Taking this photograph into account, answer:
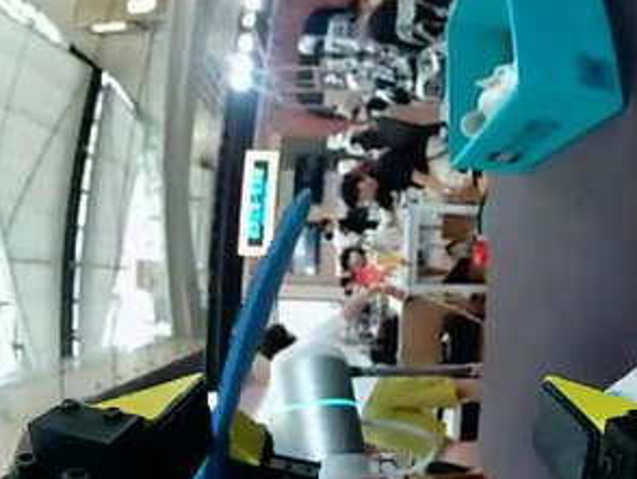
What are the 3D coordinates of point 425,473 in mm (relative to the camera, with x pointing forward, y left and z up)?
(3409, -845, -1979)

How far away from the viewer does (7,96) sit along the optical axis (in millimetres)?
4209

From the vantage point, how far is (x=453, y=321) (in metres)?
2.66

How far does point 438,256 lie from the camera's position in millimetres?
3287

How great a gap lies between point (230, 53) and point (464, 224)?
487.7cm

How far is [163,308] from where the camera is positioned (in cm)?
657.4

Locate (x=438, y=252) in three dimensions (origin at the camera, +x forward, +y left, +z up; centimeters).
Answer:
(328.7, -88.2, -9.9)

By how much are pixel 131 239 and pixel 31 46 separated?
9.760ft

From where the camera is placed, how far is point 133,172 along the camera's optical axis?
602.5 cm

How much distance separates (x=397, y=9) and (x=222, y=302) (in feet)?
16.70

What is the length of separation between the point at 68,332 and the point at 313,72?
15.923ft

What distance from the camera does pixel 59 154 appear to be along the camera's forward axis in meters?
5.18

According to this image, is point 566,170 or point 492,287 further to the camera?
point 492,287

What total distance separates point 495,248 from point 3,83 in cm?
543.2

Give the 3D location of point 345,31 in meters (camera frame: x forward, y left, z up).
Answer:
(4.528, -0.249, 2.217)

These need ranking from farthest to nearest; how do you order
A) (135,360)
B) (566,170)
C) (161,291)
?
(161,291), (135,360), (566,170)

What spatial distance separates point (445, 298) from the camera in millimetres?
2768

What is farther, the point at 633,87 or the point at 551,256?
the point at 551,256

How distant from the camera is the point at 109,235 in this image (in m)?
5.78

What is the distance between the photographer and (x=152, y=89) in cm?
589.5

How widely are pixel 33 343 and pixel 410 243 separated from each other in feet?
14.80

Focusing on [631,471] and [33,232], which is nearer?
[631,471]

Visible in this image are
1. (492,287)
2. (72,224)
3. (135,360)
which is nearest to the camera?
(492,287)
